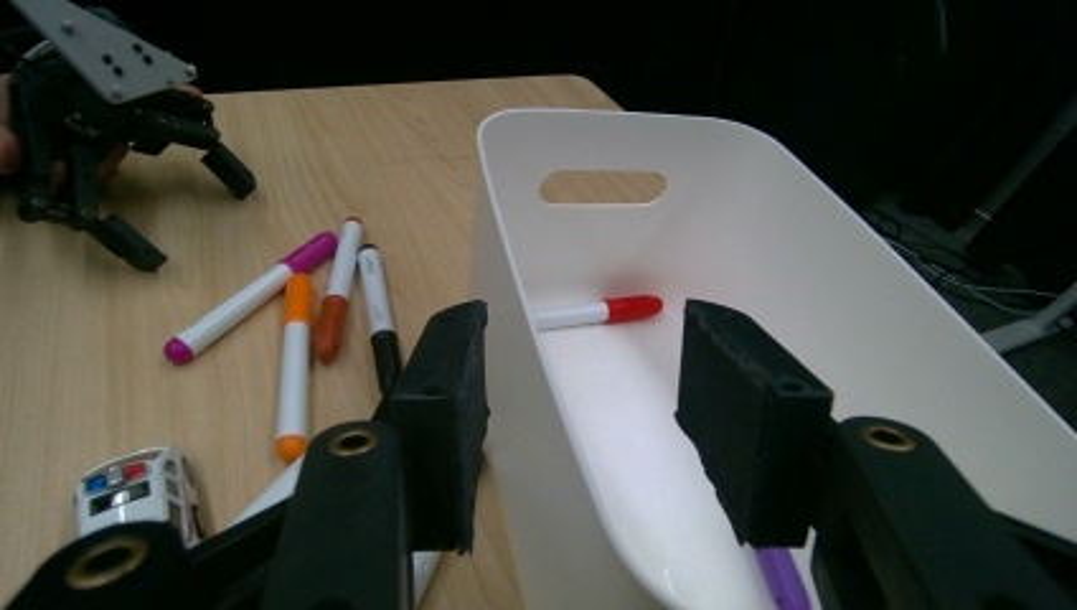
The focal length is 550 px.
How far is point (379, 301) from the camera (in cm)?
35.8
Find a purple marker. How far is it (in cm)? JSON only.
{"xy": [184, 346], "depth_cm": 31.0}
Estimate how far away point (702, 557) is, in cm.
28.8
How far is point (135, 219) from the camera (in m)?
0.392
